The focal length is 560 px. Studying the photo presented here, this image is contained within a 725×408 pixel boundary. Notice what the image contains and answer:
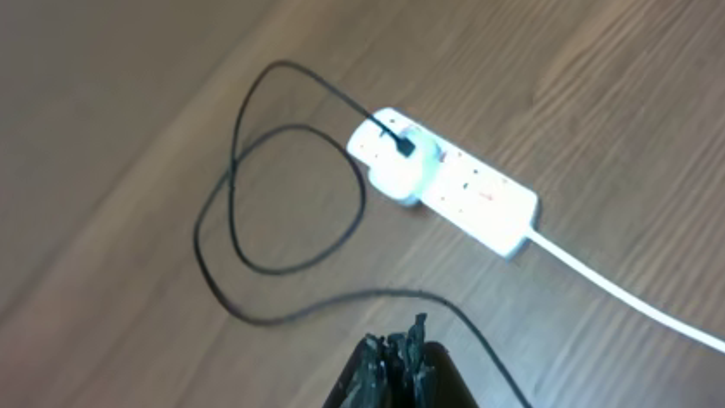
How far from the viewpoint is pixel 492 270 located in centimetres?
51.9

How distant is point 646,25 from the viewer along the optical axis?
53.5 centimetres

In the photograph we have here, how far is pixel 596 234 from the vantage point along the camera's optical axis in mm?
492

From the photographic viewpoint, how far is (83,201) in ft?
2.384

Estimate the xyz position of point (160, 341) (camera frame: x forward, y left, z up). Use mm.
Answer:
(637, 215, -147)

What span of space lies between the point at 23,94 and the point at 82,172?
123mm

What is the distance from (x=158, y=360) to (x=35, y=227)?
0.764ft

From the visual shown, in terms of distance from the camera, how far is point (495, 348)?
49.7cm

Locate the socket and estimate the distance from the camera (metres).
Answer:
[461,192], 0.529 metres

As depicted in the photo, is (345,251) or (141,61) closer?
(345,251)

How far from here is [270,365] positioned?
0.576m

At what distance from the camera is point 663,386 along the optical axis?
0.436 m

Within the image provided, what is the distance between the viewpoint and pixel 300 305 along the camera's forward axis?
0.585 metres

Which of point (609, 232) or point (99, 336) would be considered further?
point (99, 336)

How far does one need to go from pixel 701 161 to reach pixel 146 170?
62.9 cm

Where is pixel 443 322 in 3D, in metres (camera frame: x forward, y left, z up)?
(0.522, -0.076, -0.109)

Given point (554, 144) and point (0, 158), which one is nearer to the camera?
point (554, 144)

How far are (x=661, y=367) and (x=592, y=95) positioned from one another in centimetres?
25.7
